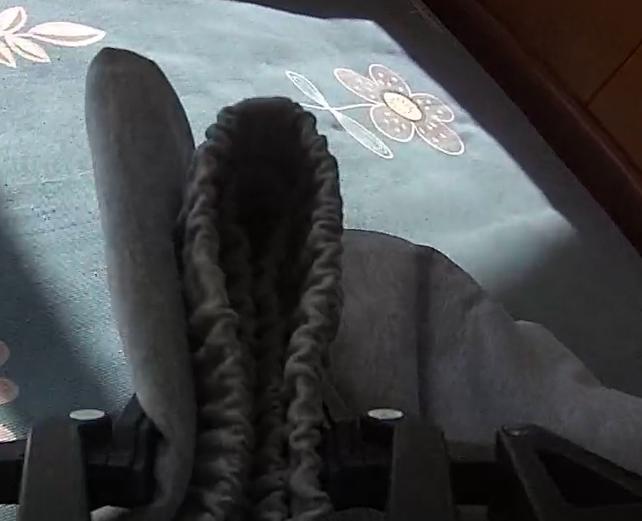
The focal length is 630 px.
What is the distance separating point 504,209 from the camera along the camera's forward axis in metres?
0.638

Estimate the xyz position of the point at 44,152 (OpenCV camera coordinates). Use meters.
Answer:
(-0.170, -0.067, 0.361)

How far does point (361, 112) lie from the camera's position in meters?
0.604

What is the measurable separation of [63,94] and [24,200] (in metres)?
0.106

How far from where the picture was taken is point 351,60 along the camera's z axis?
67.3 centimetres

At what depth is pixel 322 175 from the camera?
15.5 cm

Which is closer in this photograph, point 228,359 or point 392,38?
point 228,359

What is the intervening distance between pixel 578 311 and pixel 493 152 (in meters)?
0.221

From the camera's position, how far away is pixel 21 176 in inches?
13.40

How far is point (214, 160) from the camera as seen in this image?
13.9cm

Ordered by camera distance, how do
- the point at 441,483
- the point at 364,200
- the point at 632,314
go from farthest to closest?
the point at 632,314 → the point at 364,200 → the point at 441,483

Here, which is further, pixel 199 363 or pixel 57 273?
pixel 57 273

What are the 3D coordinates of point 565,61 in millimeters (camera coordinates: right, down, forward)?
(364, -285, 846)

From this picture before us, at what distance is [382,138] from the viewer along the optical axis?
59.6 centimetres

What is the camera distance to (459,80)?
815 millimetres

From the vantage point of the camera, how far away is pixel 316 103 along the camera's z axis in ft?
1.872

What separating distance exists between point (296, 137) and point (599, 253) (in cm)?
66.4

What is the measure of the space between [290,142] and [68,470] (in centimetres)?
9.7

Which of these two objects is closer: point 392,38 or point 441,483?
point 441,483

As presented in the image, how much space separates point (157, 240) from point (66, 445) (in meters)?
0.047

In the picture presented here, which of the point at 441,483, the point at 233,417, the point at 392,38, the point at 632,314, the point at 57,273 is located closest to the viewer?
the point at 441,483

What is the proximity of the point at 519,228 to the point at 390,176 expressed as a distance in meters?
0.169

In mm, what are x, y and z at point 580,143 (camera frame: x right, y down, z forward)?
(375, -162, 842)
